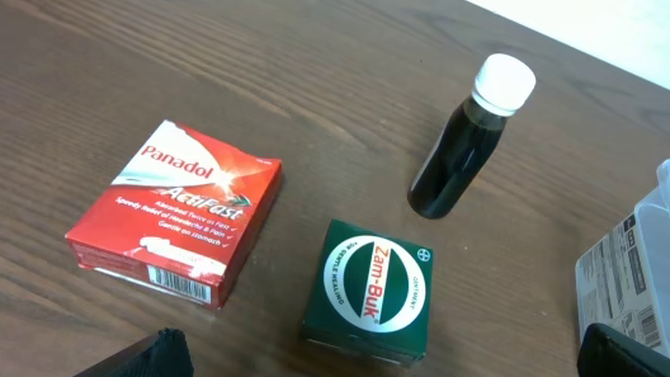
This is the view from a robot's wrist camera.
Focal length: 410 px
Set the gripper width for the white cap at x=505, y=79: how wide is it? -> 29 mm
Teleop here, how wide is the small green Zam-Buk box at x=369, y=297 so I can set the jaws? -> 60 mm
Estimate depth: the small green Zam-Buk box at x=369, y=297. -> 211 mm
